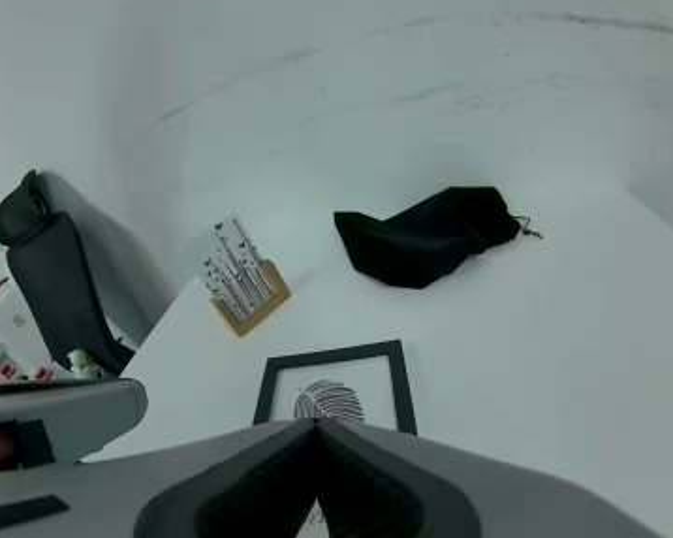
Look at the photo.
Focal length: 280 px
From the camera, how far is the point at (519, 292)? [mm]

317

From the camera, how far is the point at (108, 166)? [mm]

573

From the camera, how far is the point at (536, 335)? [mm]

265

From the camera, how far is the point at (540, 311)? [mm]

287

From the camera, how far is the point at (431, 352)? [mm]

287

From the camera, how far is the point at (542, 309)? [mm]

289

